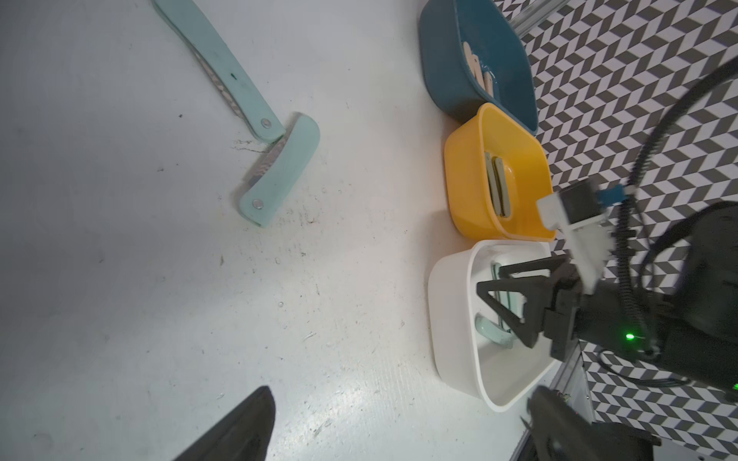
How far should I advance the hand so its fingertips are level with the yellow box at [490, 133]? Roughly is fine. Approx. 37cm.
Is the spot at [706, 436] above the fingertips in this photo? No.
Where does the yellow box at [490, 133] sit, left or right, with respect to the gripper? Right.
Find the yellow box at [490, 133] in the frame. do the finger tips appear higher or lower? Lower.
